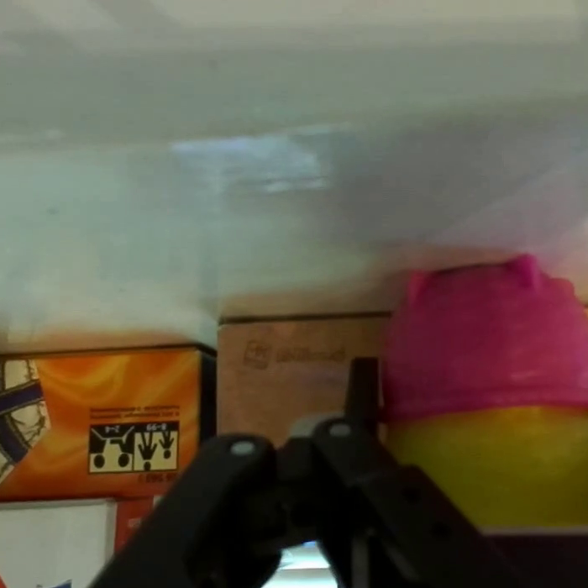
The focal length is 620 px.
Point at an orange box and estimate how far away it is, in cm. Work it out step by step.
Location: (60, 427)
Opposite edges: (38, 357), (43, 499)
Apparent size = √((43 - 38)² + (499 - 357)²) = 142 px
Physical size ≈ 5.1 cm
Depth = focal length × physical size / apparent size = 620 × 5.1 / 142 = 22.3 cm
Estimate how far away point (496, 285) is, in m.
0.139
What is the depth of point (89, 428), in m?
0.224
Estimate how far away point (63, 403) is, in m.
0.226
